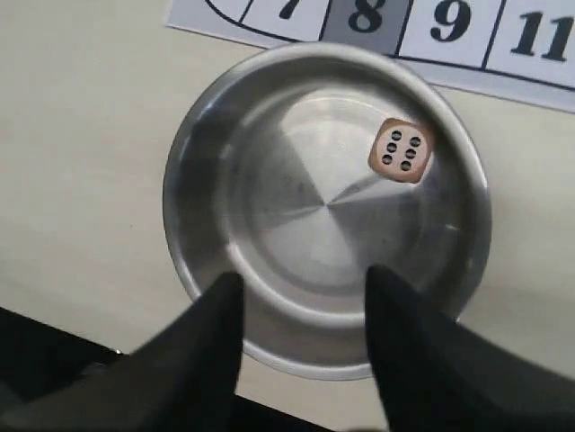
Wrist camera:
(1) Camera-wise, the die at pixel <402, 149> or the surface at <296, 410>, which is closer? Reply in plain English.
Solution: The die at pixel <402, 149> sits closer.
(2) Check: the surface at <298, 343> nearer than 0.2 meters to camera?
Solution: no
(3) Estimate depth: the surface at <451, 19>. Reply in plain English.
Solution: I'd estimate 0.243 meters.
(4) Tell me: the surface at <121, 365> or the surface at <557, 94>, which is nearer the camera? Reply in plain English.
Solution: The surface at <121, 365>, by the look of it.
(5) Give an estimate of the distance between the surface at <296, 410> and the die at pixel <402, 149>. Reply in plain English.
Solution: Best guess: 0.190 meters.
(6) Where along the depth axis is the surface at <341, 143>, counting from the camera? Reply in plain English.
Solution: 0.268 meters, roughly.
